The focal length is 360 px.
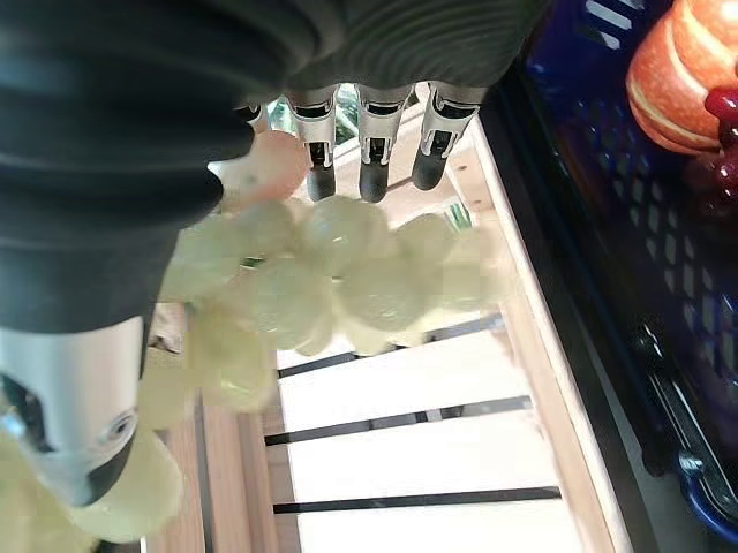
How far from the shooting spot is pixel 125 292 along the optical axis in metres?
0.058

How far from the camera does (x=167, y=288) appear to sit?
0.362ft

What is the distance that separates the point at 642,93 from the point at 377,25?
0.819 ft

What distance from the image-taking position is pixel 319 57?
6.6 centimetres

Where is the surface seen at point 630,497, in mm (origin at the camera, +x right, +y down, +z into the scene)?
(150, 112, 194)

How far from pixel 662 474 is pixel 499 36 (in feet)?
0.860

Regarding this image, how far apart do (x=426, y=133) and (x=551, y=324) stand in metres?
0.144

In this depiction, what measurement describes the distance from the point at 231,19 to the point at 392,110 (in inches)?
3.38

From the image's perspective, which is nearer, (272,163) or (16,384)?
(16,384)

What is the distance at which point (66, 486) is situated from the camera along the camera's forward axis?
7.2cm

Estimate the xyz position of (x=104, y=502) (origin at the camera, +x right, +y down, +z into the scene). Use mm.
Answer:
(-60, 51, 86)

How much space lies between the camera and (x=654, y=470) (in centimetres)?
20.9

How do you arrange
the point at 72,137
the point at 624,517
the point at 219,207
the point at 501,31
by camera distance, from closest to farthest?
the point at 72,137, the point at 501,31, the point at 219,207, the point at 624,517

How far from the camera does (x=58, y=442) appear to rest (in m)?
0.065

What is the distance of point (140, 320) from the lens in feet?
0.211

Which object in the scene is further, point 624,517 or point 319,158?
point 624,517

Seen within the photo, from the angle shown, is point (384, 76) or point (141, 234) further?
point (384, 76)

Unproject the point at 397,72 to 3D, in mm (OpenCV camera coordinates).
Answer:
(10, -46, 77)

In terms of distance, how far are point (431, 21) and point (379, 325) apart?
3.29 inches

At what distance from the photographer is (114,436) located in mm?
71

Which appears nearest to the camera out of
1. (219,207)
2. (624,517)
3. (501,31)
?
(501,31)

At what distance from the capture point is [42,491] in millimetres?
89

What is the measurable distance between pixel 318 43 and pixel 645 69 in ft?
0.864
